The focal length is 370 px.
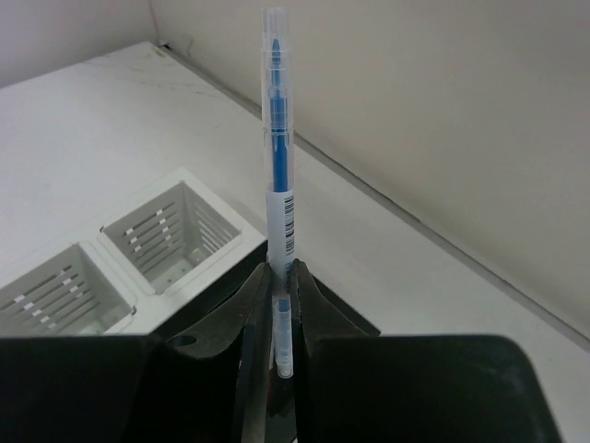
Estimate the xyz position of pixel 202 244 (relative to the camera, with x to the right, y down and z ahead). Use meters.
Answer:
(-0.092, 0.020, 0.357)

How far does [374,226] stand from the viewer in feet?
1.51

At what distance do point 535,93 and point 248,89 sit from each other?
1.410 ft

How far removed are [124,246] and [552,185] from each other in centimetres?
39.0

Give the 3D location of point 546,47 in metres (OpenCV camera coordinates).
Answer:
(0.199, -0.141, 0.287)

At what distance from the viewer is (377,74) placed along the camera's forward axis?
0.41m

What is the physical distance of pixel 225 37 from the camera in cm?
57.9

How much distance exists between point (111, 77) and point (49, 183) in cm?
24.5

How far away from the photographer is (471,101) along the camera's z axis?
13.89 inches

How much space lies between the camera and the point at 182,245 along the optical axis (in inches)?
14.11

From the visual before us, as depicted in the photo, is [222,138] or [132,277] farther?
[222,138]

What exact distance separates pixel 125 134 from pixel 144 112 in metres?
0.06

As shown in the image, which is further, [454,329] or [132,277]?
[454,329]

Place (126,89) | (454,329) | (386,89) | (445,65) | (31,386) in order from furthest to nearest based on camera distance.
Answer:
(126,89)
(386,89)
(454,329)
(445,65)
(31,386)

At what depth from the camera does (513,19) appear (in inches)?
11.52

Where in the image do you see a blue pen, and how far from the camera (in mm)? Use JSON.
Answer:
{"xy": [277, 157], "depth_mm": 119}

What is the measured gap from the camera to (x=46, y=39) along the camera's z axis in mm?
603

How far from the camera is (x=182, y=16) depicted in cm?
63.3
